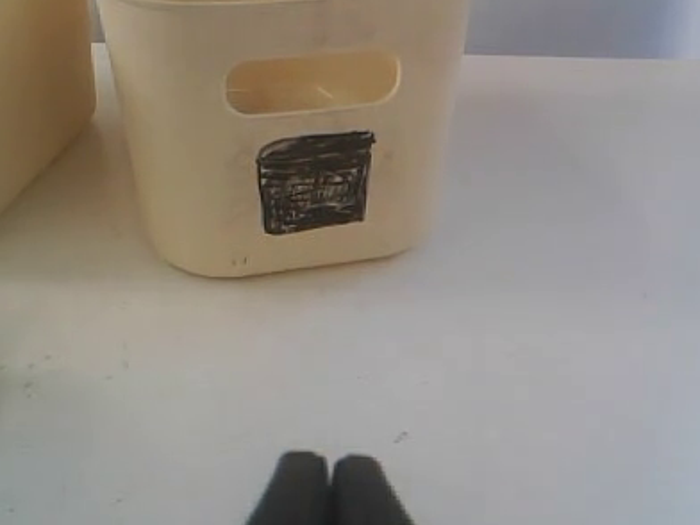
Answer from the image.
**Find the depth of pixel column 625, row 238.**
I'd say 19.2 in.

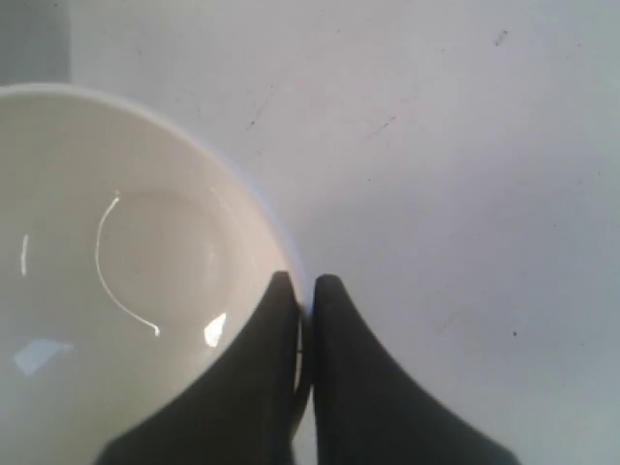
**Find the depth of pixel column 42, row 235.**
I'd say 5.9 in.

